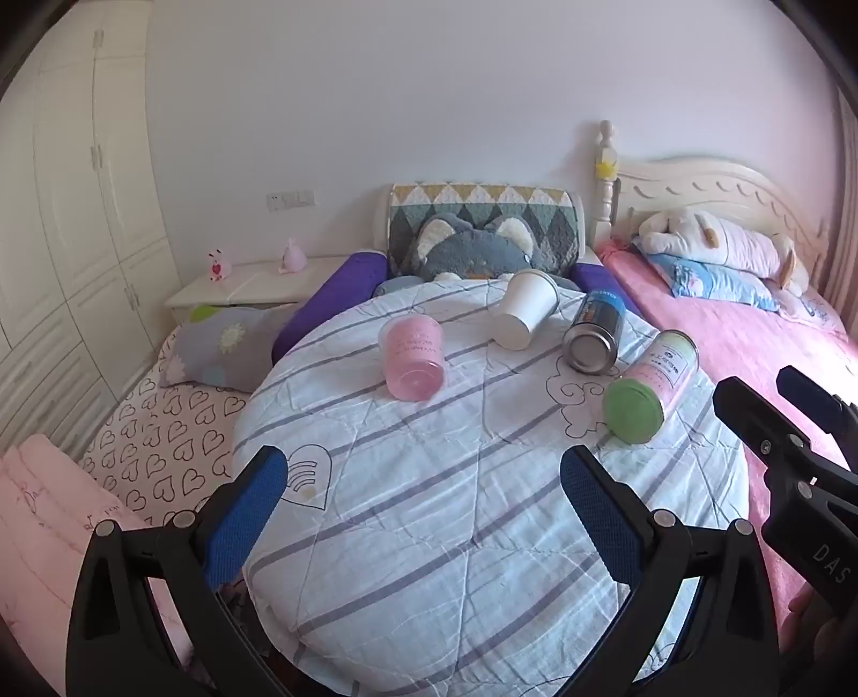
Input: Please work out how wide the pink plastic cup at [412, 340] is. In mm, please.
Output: Best guess: 58 millimetres.
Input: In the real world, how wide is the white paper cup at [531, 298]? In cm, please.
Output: 5.4 centimetres wide.
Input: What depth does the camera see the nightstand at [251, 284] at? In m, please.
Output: Around 1.248 metres.
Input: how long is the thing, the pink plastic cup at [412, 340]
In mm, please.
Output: It's 86 millimetres long.
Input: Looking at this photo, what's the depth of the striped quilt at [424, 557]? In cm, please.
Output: I'd say 19.1 centimetres.
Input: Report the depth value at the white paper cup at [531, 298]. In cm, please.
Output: It's 37.1 centimetres away.
